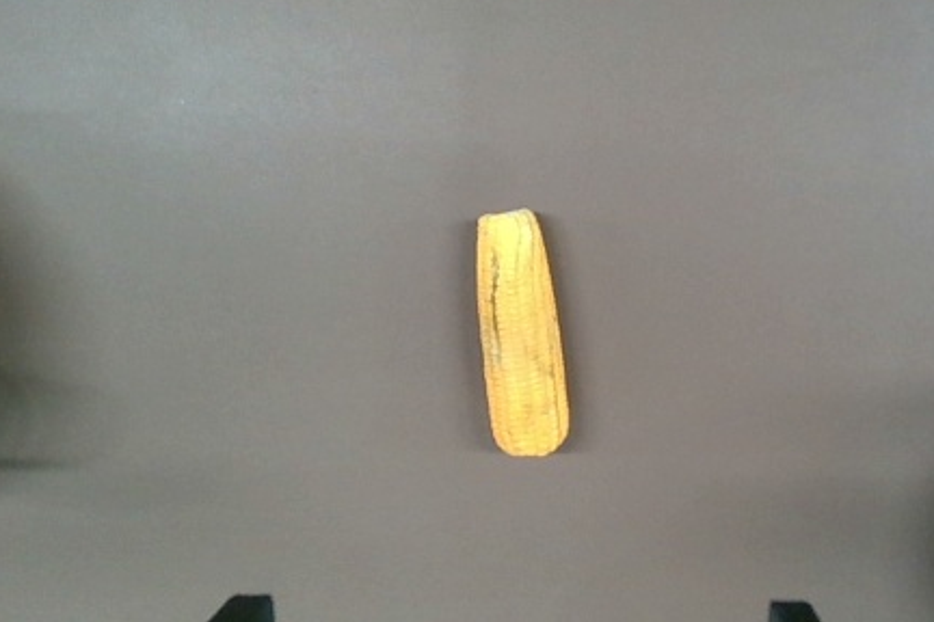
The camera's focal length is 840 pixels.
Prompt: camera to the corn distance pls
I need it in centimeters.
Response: 51.0

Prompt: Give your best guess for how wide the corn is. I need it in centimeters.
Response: 4.9

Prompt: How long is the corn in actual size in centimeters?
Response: 15.0

